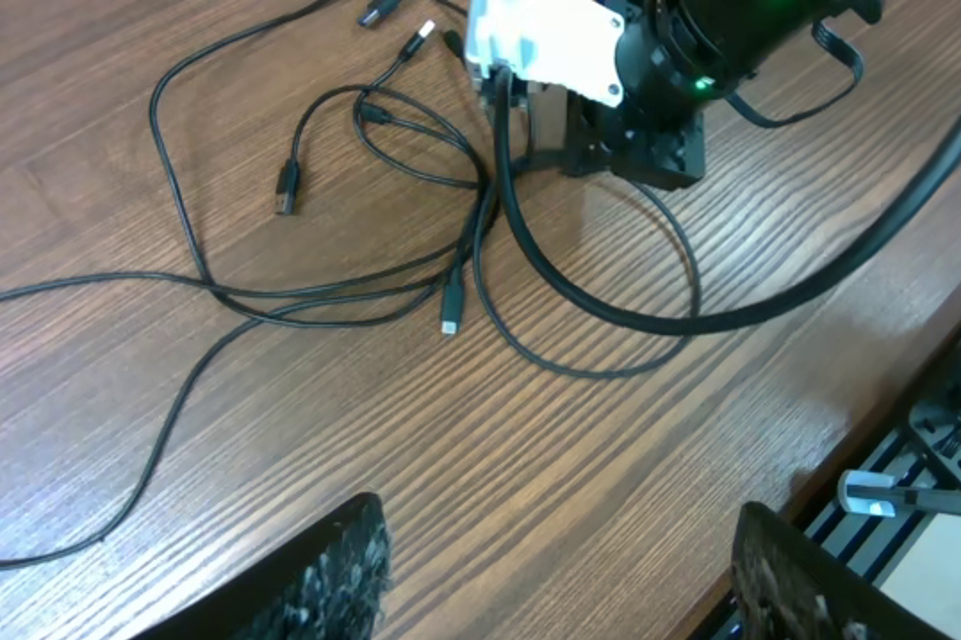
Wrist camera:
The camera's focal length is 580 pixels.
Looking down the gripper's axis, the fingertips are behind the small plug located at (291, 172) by 28.0 cm.
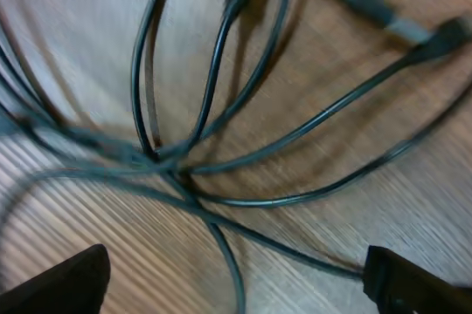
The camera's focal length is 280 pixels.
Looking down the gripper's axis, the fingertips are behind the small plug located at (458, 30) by 3.9 cm.
